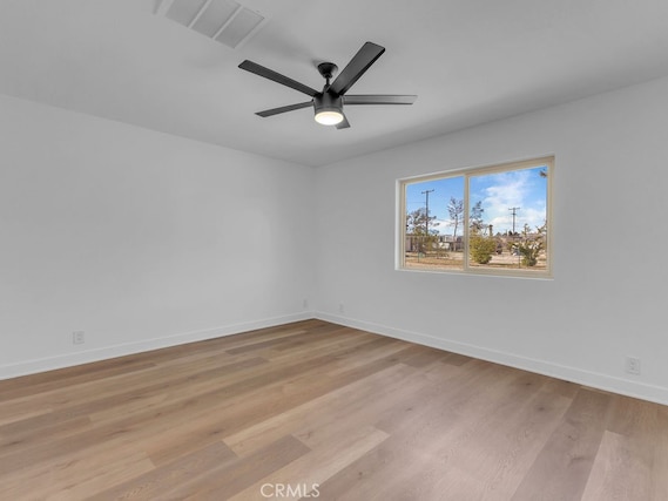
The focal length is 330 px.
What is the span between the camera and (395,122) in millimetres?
3384

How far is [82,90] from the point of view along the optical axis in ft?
9.38

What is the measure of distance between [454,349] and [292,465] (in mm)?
2424

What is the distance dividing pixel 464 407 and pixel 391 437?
0.70 m

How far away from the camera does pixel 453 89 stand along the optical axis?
2.67 metres

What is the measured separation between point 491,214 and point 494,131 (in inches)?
33.7

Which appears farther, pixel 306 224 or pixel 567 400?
pixel 306 224

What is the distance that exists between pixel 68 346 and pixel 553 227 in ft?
15.7

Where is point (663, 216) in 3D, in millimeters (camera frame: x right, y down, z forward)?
(2525, -260, 2389)

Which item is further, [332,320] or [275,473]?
[332,320]

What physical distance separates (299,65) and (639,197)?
111 inches

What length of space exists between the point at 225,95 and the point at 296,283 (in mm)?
3039

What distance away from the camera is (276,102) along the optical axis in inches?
116

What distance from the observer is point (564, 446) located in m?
1.90

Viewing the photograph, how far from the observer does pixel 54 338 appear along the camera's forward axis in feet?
10.6

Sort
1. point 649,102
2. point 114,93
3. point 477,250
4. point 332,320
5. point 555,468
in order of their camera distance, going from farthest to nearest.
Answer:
point 332,320, point 477,250, point 114,93, point 649,102, point 555,468

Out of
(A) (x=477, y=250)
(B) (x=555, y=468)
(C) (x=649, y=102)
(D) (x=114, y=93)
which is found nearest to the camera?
(B) (x=555, y=468)

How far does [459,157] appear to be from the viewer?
3.61 m

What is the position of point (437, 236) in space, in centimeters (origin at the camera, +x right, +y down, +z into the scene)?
(130, -18, 403)

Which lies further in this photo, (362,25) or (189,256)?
(189,256)

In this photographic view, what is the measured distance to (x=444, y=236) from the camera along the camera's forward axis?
3.96 m

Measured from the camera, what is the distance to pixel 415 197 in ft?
14.1

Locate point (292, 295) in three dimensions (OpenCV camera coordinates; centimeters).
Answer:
(-64, 71, 519)
